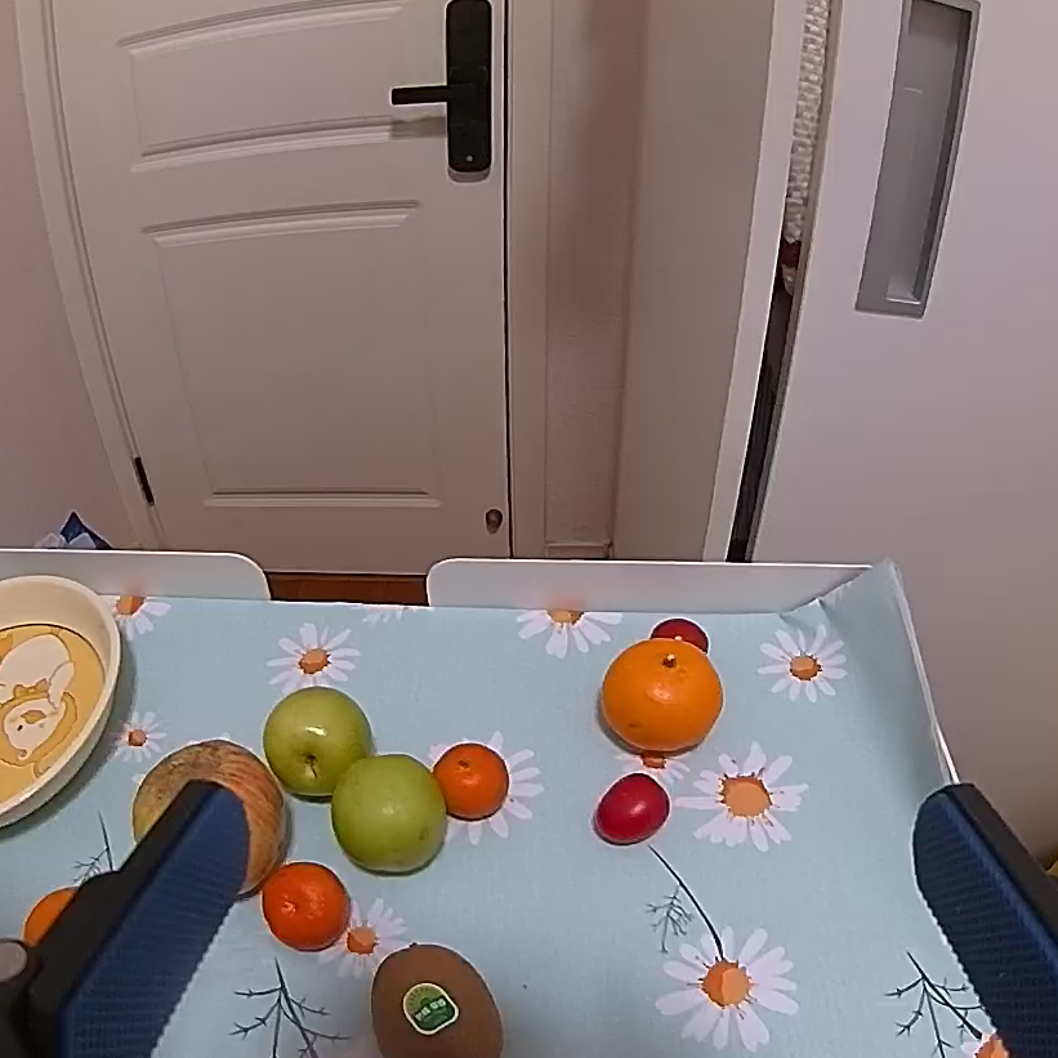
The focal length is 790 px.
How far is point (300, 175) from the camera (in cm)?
107.6
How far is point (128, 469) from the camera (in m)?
1.40
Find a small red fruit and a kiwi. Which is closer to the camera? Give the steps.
Small red fruit: pixel (634, 808), depth ~ 35.2 cm
Kiwi: pixel (433, 1007), depth ~ 26.1 cm
Compare the depths: 26.1 < 35.2
Answer: kiwi
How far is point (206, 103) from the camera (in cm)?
98.0
